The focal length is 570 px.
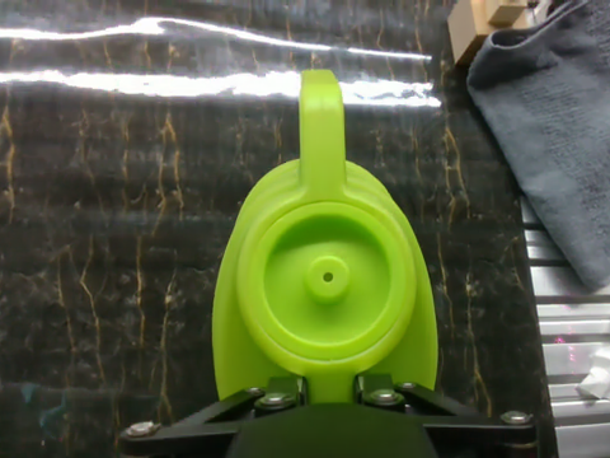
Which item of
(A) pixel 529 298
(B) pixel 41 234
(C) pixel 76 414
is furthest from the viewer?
(A) pixel 529 298

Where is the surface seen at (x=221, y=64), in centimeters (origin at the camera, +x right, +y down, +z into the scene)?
(-8.6, -17.2, 60.4)

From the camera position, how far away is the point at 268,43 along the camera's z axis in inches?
24.35

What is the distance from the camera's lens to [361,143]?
1.981 feet

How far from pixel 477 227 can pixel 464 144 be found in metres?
0.094

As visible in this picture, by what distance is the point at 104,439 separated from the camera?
0.501 m

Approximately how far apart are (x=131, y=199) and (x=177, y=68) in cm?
14.6

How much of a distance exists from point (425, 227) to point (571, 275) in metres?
0.168

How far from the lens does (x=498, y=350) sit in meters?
0.566

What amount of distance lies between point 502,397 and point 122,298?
0.373m

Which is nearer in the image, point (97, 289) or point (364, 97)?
point (97, 289)

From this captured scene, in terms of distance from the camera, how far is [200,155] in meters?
0.576

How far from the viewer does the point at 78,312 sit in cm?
52.4

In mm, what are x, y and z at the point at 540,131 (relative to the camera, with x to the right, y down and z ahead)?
(260, -107, 620)

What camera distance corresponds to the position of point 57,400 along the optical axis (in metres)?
0.504

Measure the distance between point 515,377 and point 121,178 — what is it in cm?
43.0

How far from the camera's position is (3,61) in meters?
0.573

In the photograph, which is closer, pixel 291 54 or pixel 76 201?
pixel 76 201

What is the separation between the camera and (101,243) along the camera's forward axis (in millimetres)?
542

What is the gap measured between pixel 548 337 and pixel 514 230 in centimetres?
11.5

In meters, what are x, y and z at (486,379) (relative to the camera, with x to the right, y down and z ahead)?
(0.178, 0.148, 0.557)

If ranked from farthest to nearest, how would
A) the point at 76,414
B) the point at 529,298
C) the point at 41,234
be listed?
the point at 529,298 > the point at 41,234 > the point at 76,414
